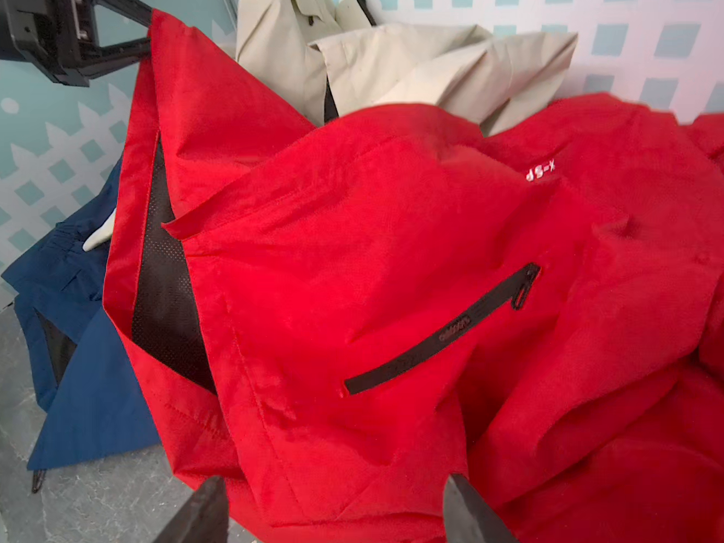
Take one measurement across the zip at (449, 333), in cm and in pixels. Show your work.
Real size ~ 16.9 cm
Opposite edges: (353, 395), (534, 280)
Size in the image = sqrt((534 - 353)**2 + (395 - 280)**2) = 214 px
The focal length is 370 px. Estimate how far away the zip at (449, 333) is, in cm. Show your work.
Distance = focal length * real size / size in the image = 370 * 16.9 / 214 = 29.2 cm
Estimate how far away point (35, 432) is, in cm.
41.4
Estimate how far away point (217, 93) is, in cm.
28.6
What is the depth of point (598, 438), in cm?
22.5
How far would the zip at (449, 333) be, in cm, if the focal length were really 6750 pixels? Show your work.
Distance = focal length * real size / size in the image = 6750 * 16.9 / 214 = 533.1 cm
